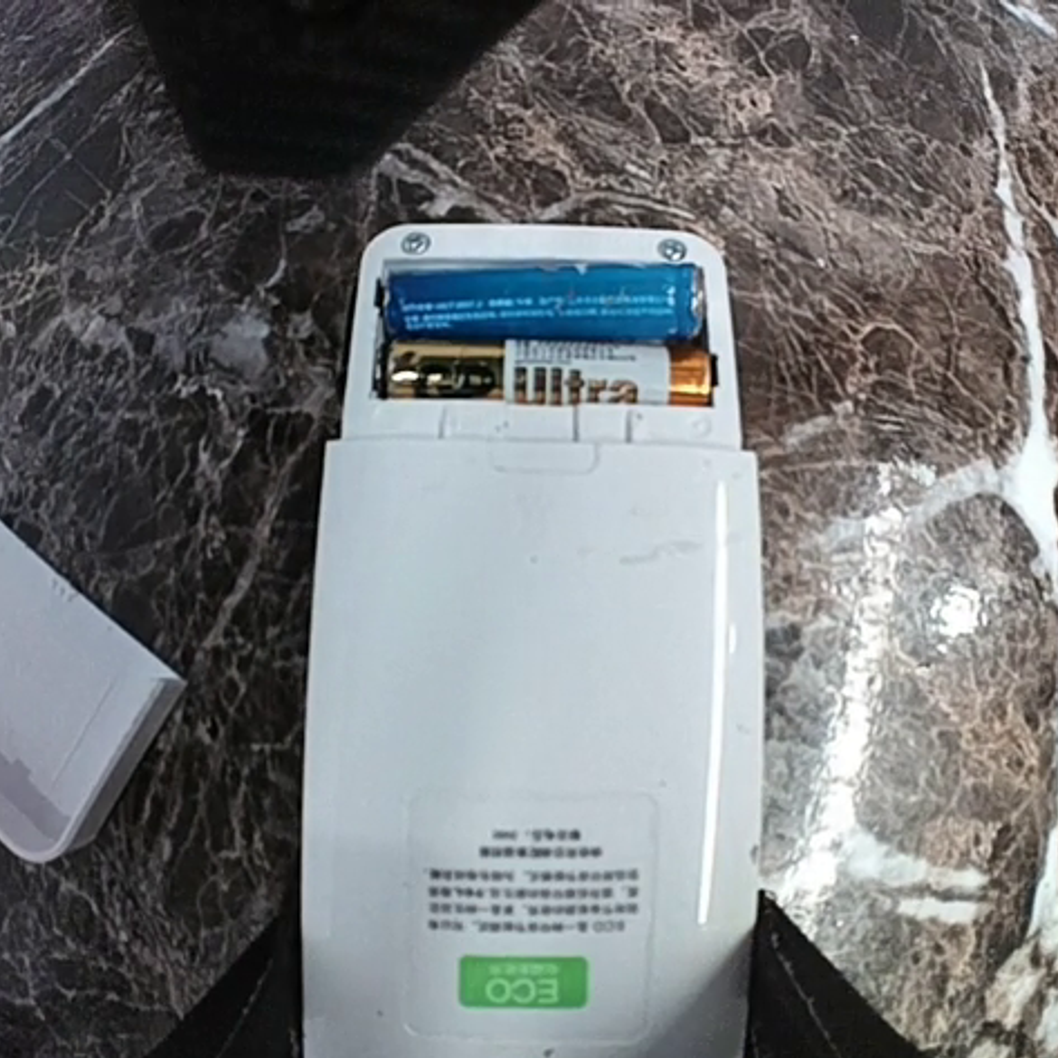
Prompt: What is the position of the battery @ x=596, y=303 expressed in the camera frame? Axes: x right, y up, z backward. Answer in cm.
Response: (1.2, 3.1, -9.7)

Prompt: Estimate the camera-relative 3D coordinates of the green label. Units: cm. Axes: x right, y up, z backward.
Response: (-0.1, -5.0, -7.8)

